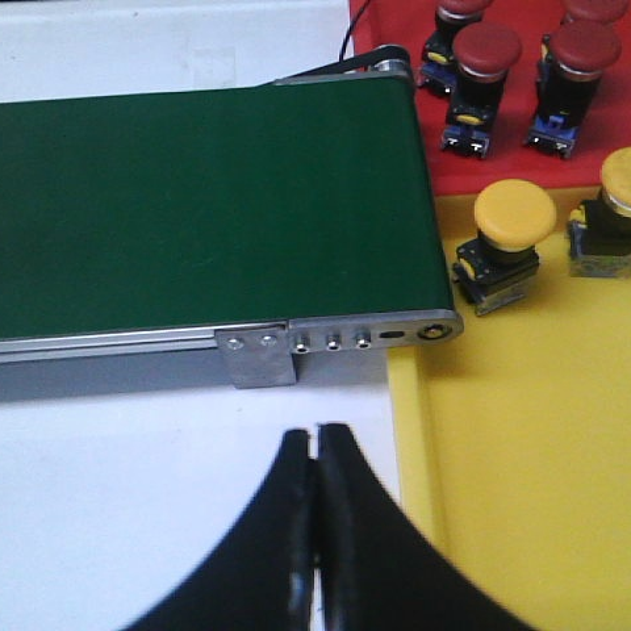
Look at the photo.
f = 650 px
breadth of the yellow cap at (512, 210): 4 centimetres
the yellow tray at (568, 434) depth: 33 centimetres
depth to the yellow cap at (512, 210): 31 centimetres
